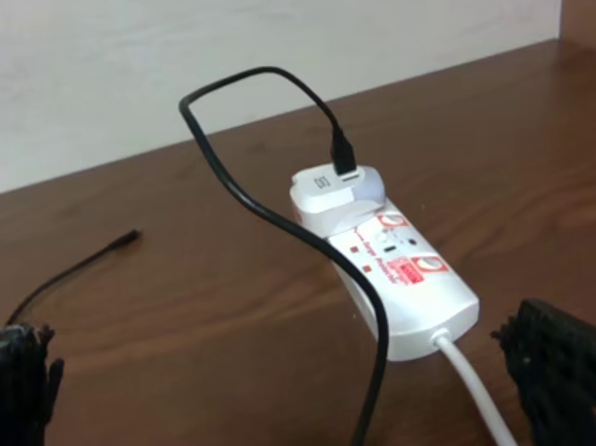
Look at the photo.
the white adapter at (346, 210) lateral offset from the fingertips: Right: 0.061 m.
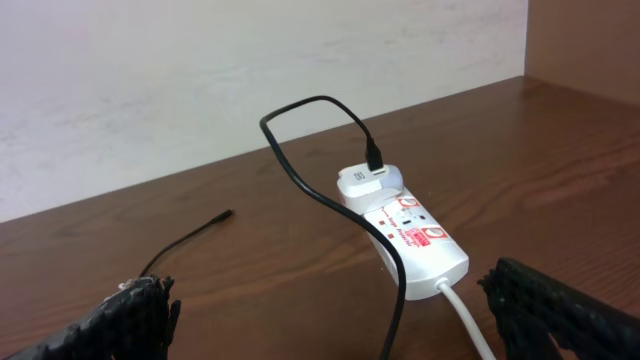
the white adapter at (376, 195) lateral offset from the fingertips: Right: 0.061 m.
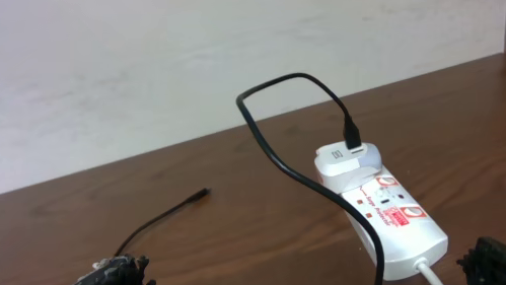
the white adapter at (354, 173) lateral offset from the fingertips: Right: 0.061 m.
